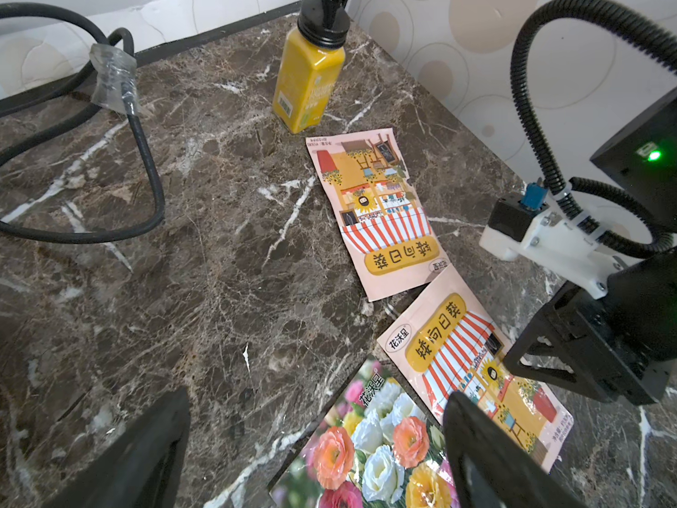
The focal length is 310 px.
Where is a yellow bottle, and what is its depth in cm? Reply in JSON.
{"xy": [312, 60], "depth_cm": 25.8}
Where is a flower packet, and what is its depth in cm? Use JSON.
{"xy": [391, 241], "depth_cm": 30.4}
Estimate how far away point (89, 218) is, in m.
0.233
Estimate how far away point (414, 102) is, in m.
0.417
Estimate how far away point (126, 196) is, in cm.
24.8
